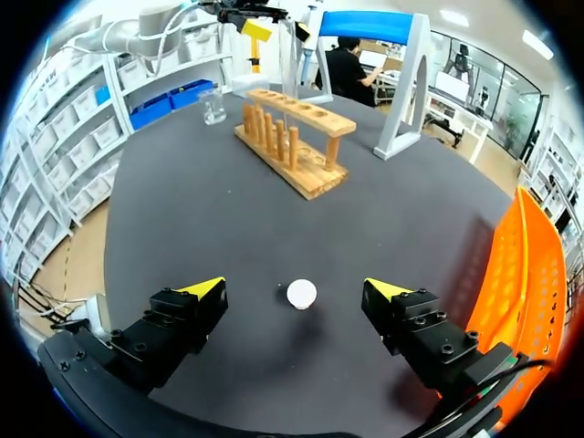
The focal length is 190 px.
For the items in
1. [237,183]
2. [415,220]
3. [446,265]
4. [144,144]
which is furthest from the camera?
[144,144]

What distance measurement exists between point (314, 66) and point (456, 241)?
104.37 inches

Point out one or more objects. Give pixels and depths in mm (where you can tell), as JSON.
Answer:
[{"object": "bin", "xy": [529, 302]}, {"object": "stopper", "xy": [301, 294], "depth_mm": 133}]

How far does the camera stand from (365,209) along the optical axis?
8.69 inches

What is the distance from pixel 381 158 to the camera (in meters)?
0.293

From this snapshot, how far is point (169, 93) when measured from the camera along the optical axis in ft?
4.874

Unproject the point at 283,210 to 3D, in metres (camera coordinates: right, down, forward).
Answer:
(-0.015, -0.003, 0.223)

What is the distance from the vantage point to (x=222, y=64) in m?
1.635

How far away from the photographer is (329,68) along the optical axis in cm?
134.3

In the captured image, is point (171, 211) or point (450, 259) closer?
point (450, 259)

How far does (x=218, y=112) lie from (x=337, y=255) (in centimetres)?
42.6

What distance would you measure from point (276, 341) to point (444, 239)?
220 mm

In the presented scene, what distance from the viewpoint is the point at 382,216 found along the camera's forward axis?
8.36 inches

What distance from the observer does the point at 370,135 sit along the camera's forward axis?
34.8 centimetres

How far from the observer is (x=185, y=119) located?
474 millimetres

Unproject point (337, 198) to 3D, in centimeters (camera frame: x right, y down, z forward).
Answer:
(5.1, -1.8, 23.3)

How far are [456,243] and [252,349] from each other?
257 mm

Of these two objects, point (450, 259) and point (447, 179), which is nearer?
point (450, 259)
